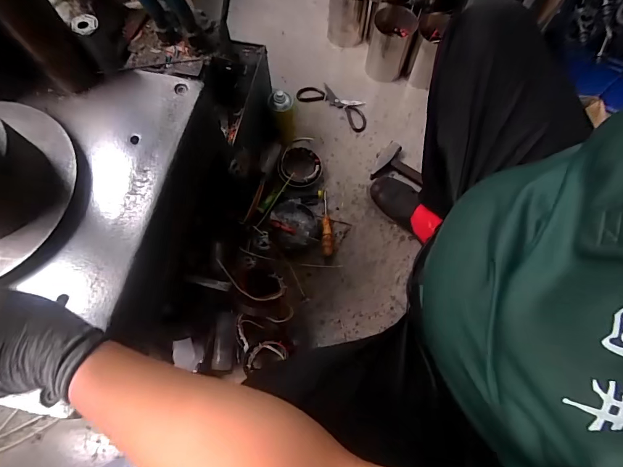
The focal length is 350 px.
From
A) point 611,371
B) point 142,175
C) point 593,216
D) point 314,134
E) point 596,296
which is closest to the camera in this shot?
point 611,371

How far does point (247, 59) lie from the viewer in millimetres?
782

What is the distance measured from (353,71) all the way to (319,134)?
0.274 meters

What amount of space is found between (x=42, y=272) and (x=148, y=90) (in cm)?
28.6

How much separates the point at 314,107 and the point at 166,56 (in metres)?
0.484

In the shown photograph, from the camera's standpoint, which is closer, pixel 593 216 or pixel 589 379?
pixel 589 379

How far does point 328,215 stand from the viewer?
91.8cm

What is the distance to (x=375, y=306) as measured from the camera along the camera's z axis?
32.96 inches

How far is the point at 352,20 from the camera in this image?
3.491ft

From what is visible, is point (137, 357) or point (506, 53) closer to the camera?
point (137, 357)

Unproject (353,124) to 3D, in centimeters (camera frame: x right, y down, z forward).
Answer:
(12.2, -32.1, 102.1)

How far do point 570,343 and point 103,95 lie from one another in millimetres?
613

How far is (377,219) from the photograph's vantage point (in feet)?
3.026

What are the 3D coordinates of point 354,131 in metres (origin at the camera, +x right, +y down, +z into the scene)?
(0.126, -0.297, 1.012)

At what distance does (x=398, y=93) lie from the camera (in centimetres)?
106.9

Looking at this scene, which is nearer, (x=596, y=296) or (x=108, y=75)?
(x=596, y=296)

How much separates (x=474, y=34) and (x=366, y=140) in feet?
1.700

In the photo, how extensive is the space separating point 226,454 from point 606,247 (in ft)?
1.003

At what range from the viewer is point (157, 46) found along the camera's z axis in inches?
25.59

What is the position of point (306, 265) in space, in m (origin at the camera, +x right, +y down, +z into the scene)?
(-0.012, 0.079, 0.871)

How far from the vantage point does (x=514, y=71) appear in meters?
0.485

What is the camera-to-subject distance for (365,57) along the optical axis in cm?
111.9

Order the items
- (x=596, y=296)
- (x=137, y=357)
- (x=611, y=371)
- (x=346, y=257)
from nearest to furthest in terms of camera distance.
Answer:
(x=611, y=371) → (x=596, y=296) → (x=137, y=357) → (x=346, y=257)
